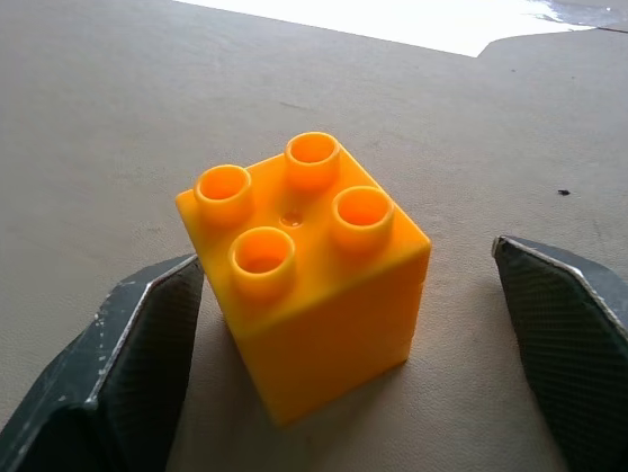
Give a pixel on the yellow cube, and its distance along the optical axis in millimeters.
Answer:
(305,278), 70 millimeters

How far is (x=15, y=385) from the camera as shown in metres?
0.10

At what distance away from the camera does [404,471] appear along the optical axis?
0.08m

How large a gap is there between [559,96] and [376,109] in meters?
0.07

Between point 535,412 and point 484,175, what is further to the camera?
point 484,175

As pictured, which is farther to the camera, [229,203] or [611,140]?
[611,140]

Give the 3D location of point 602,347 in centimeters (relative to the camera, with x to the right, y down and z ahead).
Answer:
(4.2, 1.6, 6.3)

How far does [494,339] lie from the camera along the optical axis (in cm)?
9.8

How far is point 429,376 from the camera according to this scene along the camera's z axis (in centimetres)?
9.3

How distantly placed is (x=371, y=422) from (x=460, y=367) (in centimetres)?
2.3

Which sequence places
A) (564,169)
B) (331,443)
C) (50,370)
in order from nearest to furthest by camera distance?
(50,370), (331,443), (564,169)

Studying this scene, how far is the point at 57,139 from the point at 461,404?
0.16 metres

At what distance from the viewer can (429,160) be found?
0.14 meters

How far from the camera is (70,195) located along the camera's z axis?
13.7 cm

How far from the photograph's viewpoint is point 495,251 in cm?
10.7

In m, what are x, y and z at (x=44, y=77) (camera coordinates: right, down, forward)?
(-0.119, -0.070, 0.193)

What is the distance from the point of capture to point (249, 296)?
0.219 ft

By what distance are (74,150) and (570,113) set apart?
175 mm
